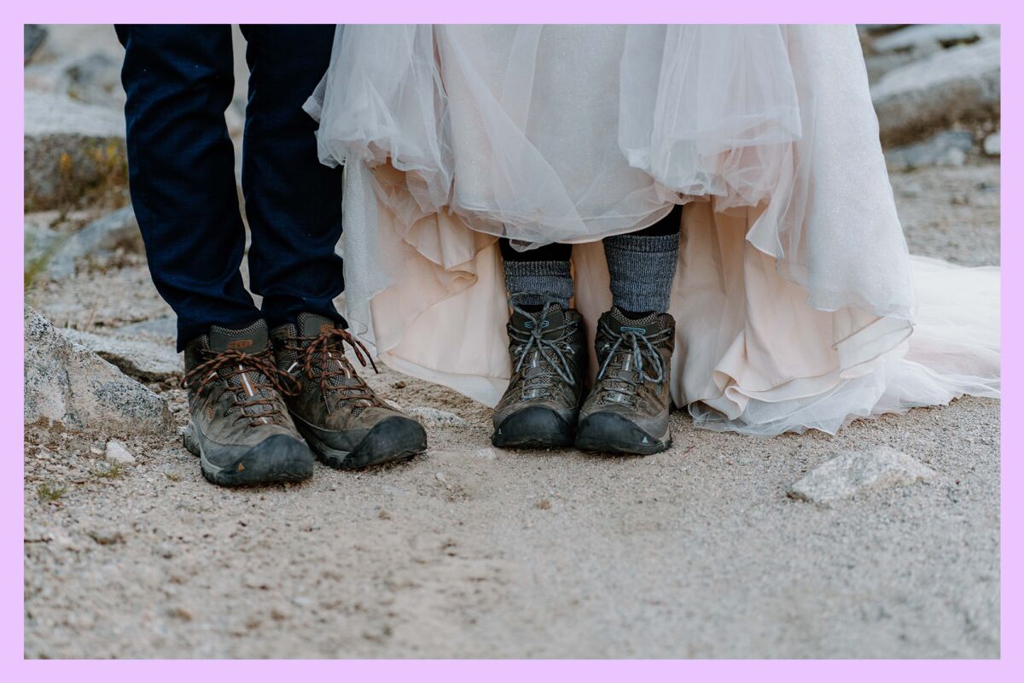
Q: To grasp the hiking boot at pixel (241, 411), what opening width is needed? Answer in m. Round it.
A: 0.1 metres.
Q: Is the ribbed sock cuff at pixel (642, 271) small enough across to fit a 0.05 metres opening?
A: No.
